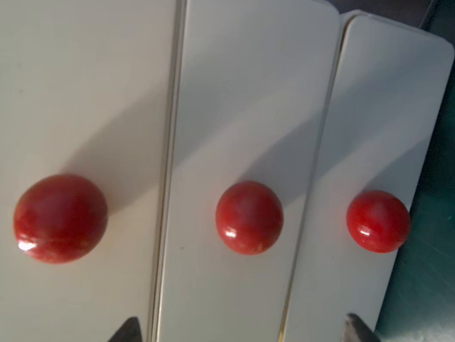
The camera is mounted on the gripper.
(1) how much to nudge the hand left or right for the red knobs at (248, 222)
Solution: right: 0.5 cm
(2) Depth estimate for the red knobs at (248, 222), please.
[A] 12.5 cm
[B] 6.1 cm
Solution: A
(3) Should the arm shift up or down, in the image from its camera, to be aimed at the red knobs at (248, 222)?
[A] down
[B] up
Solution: B
